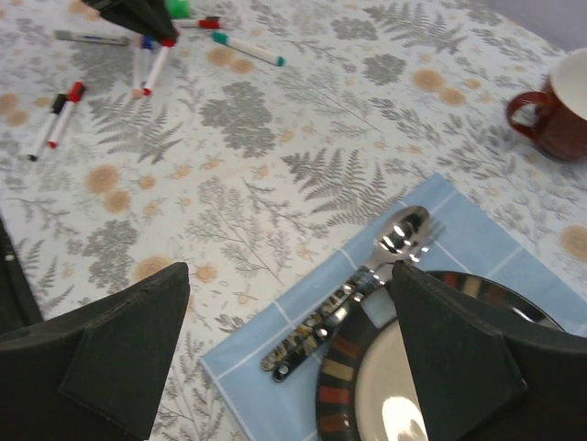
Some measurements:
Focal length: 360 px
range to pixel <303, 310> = 0.335 m.
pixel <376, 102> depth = 0.455 m.
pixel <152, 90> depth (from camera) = 0.486 m.
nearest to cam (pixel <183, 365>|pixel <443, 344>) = Pixel <443, 344>.
